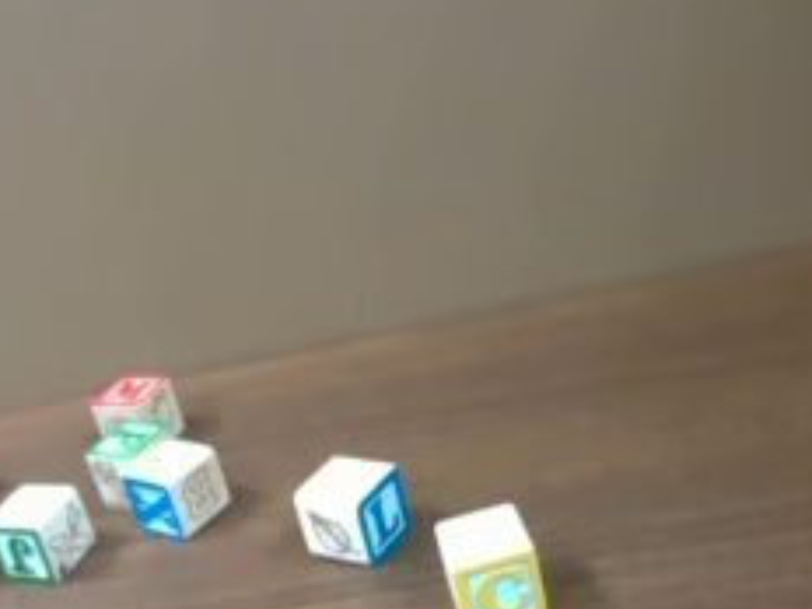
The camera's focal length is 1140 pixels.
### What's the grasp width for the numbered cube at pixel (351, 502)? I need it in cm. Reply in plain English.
The true width of the numbered cube at pixel (351, 502) is 4.5 cm.

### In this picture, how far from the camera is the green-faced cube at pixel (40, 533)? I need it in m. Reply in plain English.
Looking through the camera, the green-faced cube at pixel (40, 533) is about 0.467 m away.

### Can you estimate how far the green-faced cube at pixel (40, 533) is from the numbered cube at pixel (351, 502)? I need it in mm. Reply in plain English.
The segment joining the numbered cube at pixel (351, 502) and the green-faced cube at pixel (40, 533) has a length of 136 mm.

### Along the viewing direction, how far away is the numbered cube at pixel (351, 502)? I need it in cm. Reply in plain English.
From the viewpoint of this photo, the numbered cube at pixel (351, 502) is 43.1 cm away.

